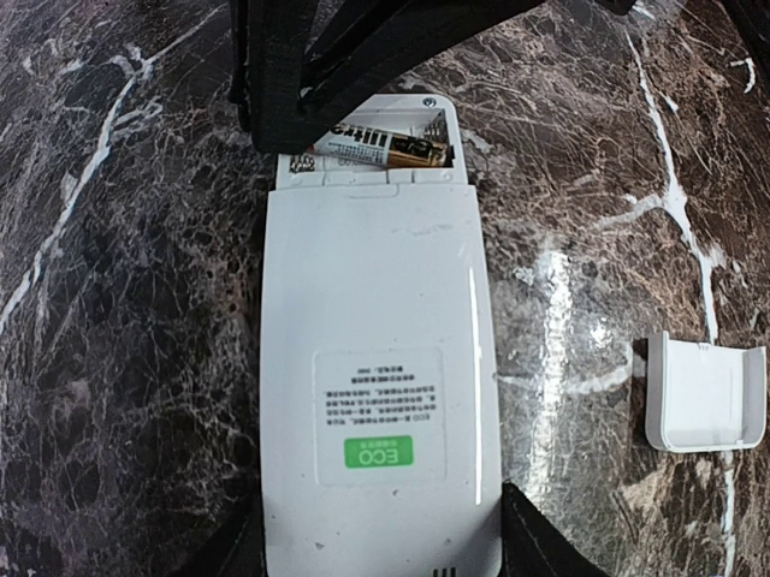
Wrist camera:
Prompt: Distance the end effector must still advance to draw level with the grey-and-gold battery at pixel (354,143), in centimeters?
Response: 5.6 cm

